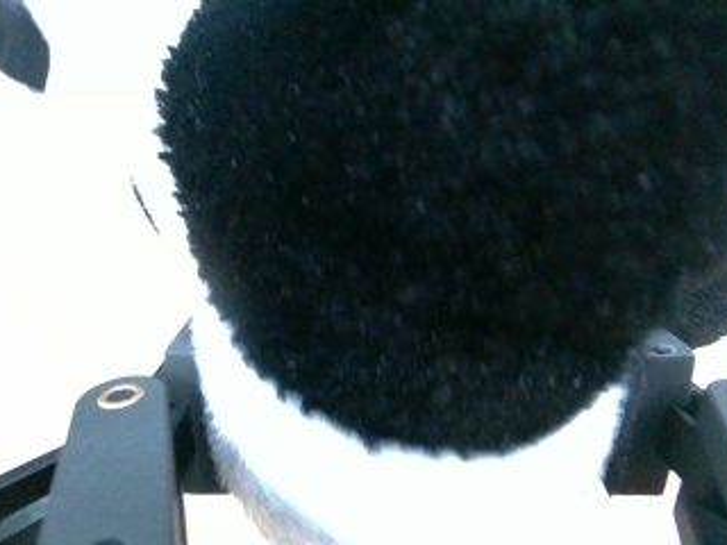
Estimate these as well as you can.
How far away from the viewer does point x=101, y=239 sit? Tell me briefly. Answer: The distance between the lens and point x=101, y=239 is 28.1 cm.
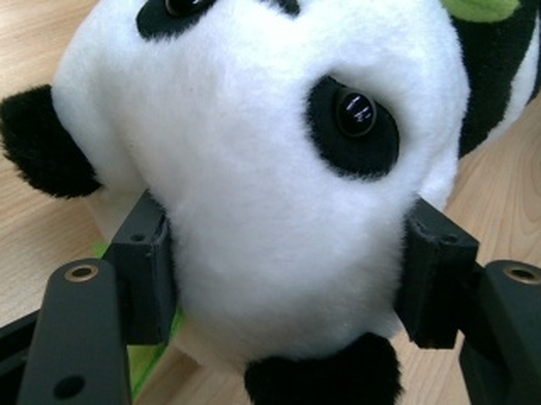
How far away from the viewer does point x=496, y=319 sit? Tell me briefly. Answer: The distance between the lens and point x=496, y=319 is 6.4 cm.
